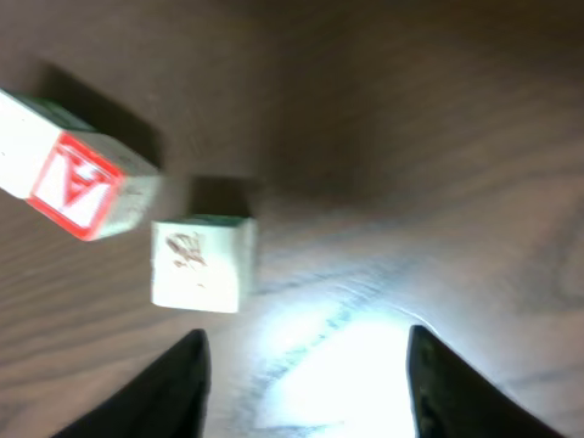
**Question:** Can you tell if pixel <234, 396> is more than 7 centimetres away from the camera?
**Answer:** Yes

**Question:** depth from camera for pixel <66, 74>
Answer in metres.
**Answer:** 0.169 metres

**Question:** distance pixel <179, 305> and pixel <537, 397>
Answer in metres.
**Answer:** 0.147 metres

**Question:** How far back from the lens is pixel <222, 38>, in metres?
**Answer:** 0.159 metres

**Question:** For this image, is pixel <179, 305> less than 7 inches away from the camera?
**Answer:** Yes

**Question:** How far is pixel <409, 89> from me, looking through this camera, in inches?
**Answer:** 6.0 inches

